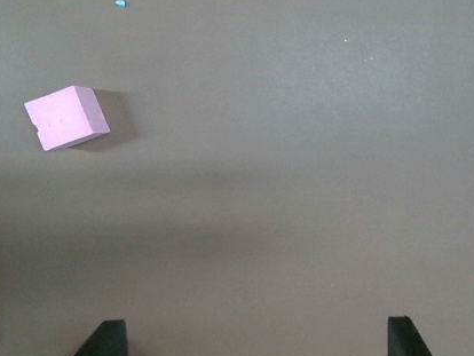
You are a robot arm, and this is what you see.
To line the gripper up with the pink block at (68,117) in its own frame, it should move 24.0 cm left and 7.1 cm up.
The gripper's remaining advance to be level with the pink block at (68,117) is 36.0 cm.
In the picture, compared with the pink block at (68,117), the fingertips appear lower.
